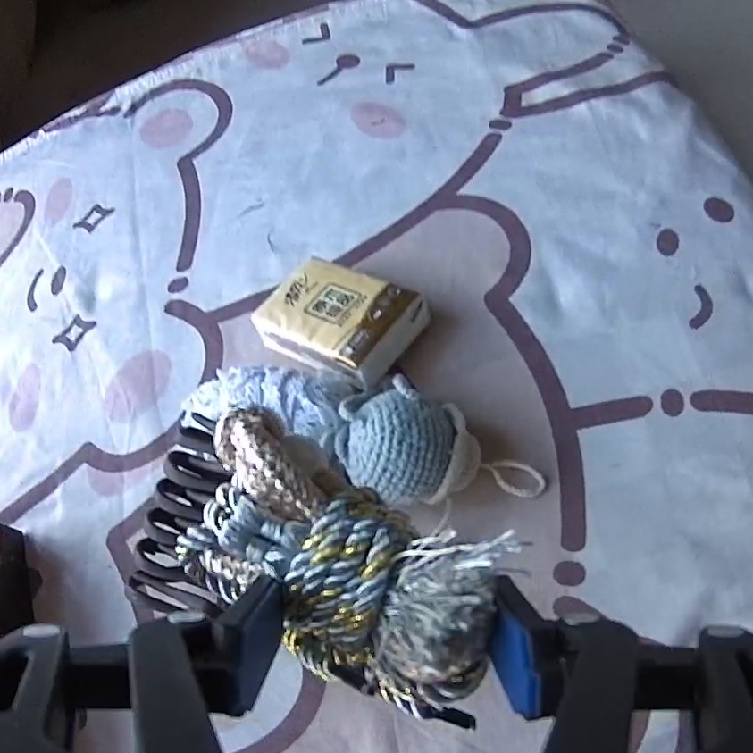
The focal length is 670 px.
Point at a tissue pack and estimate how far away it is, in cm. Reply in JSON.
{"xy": [343, 321], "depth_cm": 31.6}
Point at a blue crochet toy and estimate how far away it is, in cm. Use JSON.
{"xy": [401, 441], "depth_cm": 27.0}
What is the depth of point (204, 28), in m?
0.798
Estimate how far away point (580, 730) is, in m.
0.064
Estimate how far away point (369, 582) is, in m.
0.129
